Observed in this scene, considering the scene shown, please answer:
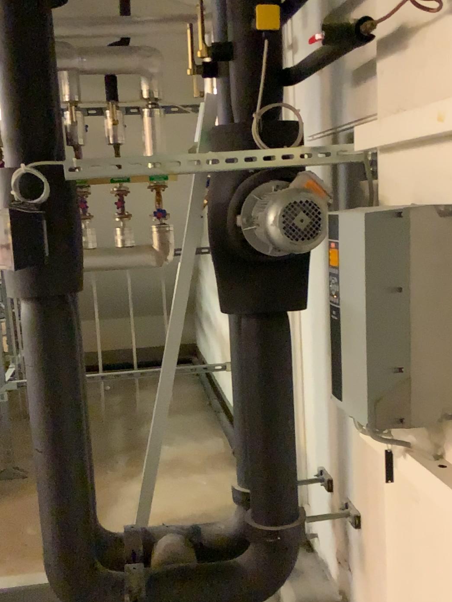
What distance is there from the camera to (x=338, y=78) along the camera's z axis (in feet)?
6.66

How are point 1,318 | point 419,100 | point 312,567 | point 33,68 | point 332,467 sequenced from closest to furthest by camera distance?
point 419,100, point 33,68, point 332,467, point 312,567, point 1,318

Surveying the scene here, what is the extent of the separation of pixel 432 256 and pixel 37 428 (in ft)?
4.08

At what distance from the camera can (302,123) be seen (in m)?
2.11

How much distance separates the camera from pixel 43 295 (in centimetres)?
186

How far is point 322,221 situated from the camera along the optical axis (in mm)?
1558

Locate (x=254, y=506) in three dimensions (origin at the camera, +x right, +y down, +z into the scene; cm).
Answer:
(10, 69, 229)

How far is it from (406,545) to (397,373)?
0.60 meters

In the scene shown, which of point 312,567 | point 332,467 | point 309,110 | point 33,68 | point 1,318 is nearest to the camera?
point 33,68

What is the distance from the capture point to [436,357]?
1300 millimetres

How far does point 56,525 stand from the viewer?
6.66 feet

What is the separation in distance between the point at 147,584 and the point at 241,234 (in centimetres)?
111

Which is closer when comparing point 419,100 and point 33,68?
point 419,100

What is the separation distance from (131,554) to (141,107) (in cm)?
228

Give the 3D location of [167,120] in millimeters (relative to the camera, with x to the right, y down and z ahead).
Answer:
(-305, -932, 3576)

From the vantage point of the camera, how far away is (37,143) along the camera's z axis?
1.80 metres

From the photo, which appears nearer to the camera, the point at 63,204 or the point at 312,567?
the point at 63,204

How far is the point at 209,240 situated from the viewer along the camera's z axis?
211cm

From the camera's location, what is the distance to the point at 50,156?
1.80 metres

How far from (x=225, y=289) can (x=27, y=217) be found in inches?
23.3

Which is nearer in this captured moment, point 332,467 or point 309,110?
point 309,110

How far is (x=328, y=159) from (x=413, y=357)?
96 cm

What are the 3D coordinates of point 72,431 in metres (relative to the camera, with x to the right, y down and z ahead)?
(-0.45, 0.38, 2.01)
